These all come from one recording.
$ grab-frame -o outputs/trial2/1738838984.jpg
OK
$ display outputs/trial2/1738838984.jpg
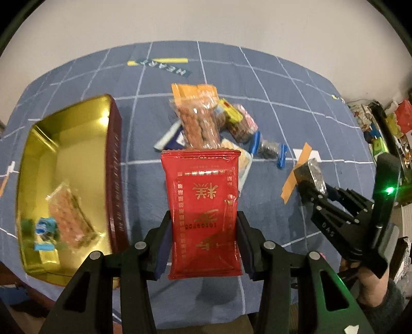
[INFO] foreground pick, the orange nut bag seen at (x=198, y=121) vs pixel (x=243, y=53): orange nut bag seen at (x=198, y=121)
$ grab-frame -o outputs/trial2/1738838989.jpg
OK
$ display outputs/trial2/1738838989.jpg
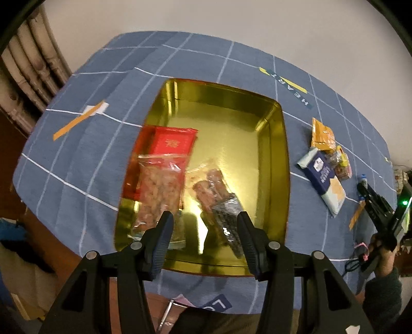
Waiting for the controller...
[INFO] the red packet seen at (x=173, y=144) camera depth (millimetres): 196
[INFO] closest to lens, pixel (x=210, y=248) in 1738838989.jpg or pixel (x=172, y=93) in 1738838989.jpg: pixel (x=210, y=248) in 1738838989.jpg
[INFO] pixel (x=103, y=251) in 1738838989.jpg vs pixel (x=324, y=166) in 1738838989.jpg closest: pixel (x=103, y=251) in 1738838989.jpg
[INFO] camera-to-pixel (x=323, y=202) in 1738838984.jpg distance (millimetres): 153
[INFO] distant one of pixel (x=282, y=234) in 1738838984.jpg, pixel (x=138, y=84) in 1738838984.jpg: pixel (x=138, y=84) in 1738838984.jpg
